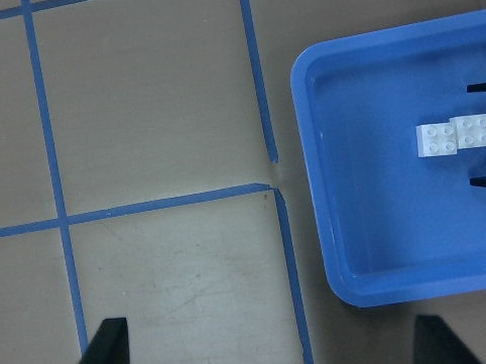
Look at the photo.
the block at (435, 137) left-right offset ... 18.5 cm right
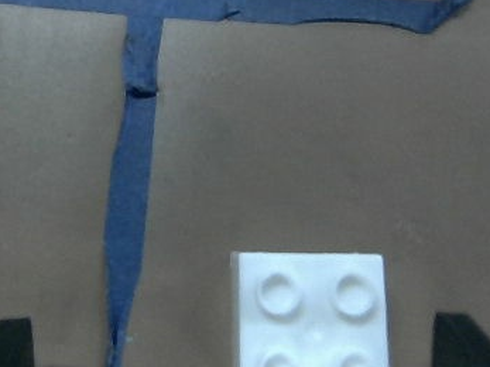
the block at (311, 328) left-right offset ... 1.6 cm right
